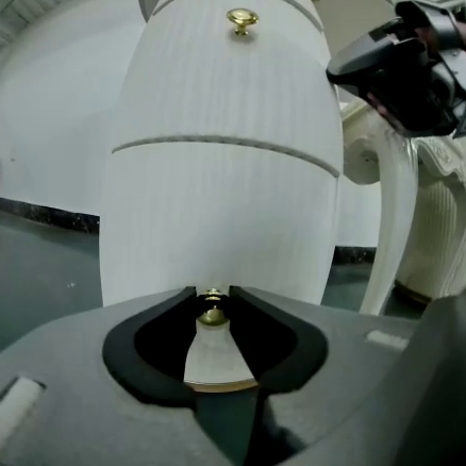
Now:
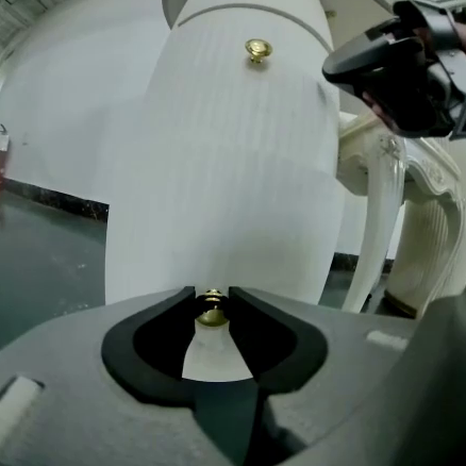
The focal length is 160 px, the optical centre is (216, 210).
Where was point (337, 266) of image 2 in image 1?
[342, 260]
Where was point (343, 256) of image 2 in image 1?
[347, 250]
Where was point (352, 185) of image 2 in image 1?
[354, 174]
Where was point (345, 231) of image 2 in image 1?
[347, 222]
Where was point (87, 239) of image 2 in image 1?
[80, 254]
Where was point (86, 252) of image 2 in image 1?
[79, 269]
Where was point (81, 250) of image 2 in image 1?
[72, 267]
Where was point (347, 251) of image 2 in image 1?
[352, 244]
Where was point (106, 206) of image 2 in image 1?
[97, 218]
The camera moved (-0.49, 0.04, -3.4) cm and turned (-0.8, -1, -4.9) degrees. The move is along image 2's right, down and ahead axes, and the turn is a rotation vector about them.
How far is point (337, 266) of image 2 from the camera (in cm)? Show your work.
Same point in image 1: (342, 260)
Lens distortion: too large to triangulate
Depth by eye ≈ 61.7 cm
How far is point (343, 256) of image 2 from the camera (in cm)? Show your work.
Same point in image 1: (347, 250)
Lens distortion: too large to triangulate
Depth by eye ≈ 61.6 cm
